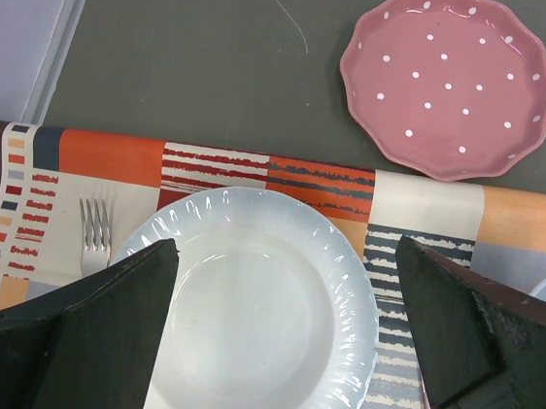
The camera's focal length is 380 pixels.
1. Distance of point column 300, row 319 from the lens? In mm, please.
301 millimetres or so.
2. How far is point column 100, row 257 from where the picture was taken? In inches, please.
It's about 12.8 inches away.
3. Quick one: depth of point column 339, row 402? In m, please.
Looks like 0.266 metres.
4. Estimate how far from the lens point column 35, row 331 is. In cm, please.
It's 6.9 centimetres away.
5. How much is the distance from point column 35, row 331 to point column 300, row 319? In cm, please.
Best guess: 25.0 centimetres.
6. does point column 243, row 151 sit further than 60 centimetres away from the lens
no
